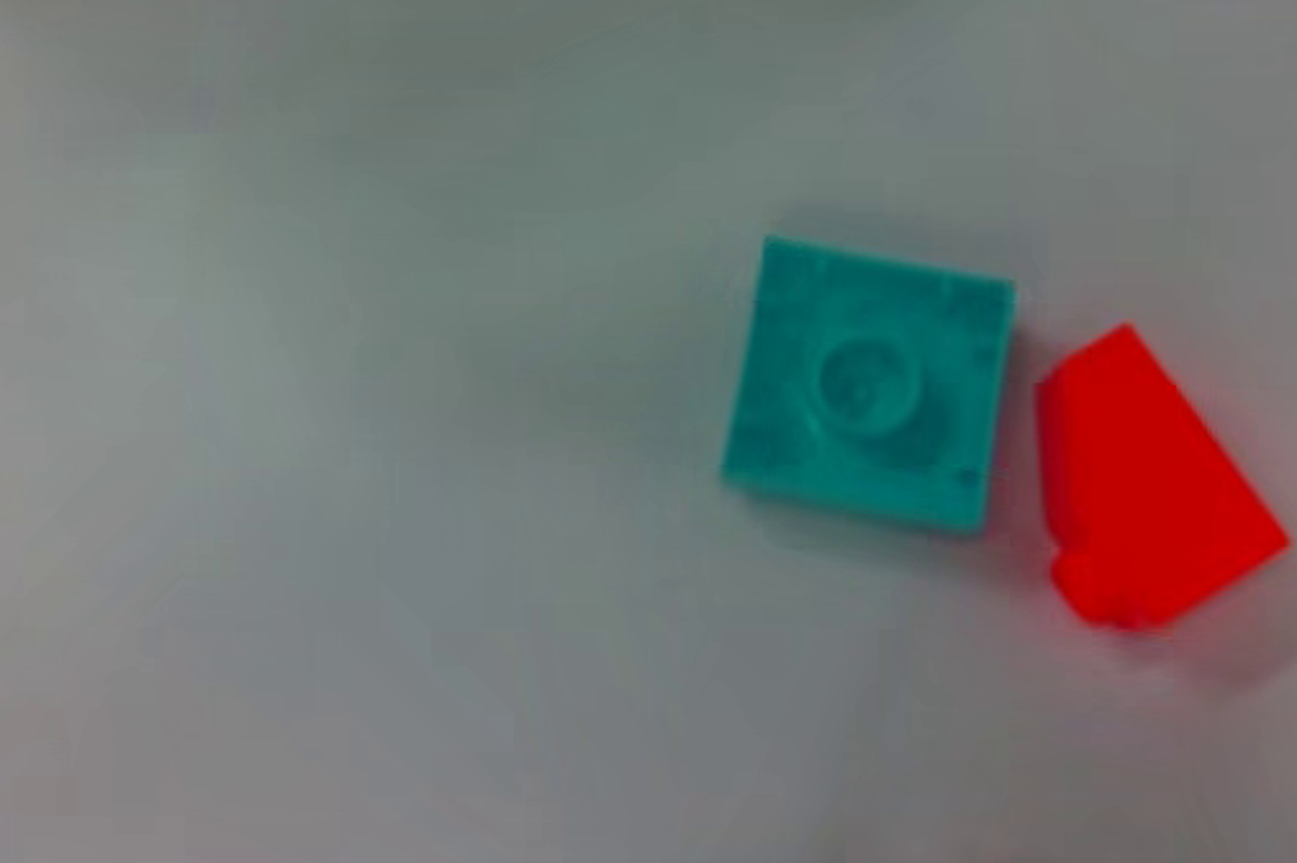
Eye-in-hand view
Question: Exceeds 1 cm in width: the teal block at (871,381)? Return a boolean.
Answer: true

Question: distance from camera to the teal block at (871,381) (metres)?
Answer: It's roughly 0.203 m from the lens.

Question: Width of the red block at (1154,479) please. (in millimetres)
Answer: Probably around 23 mm.

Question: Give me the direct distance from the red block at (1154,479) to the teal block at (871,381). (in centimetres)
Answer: Roughly 3.5 cm in a straight line.

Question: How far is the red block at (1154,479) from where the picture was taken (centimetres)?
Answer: That's 19.0 cm.

